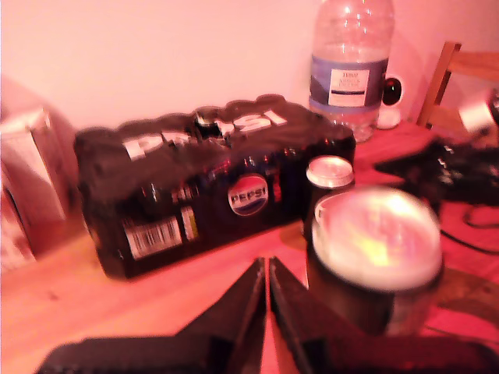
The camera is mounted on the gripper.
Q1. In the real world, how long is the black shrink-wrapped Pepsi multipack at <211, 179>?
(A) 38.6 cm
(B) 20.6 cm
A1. (A) 38.6 cm

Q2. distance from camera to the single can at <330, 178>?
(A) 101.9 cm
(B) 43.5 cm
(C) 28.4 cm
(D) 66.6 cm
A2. (B) 43.5 cm

